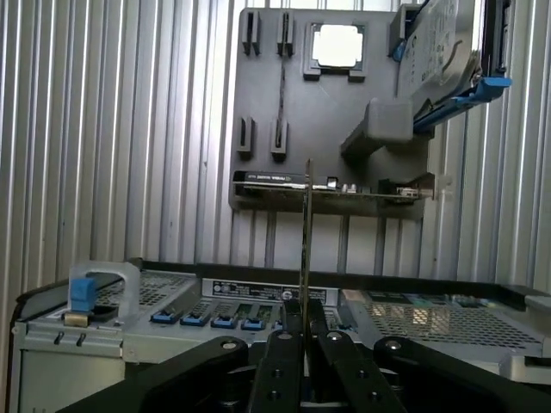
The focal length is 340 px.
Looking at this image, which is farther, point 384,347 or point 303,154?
point 303,154

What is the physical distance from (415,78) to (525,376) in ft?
0.783

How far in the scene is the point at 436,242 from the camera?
0.361 m

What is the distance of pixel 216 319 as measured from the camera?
0.755 ft

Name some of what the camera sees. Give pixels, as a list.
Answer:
- ram (306,233)

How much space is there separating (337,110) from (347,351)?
0.297 meters

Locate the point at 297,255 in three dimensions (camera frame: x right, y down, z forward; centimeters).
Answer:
(2.5, 4.9, 36.8)

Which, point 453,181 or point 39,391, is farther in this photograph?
point 453,181

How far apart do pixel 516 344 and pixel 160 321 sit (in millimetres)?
239

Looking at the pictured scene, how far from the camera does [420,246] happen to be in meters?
0.363

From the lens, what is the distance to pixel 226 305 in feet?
1.097

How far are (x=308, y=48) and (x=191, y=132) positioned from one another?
0.498 ft

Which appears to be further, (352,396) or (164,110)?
(164,110)

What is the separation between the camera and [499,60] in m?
0.204

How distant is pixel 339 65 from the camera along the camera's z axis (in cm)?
34.1

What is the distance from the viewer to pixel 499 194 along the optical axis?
0.359 m

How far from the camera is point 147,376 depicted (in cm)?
8.3

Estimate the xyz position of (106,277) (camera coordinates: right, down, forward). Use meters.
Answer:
(-0.149, 0.060, 0.299)
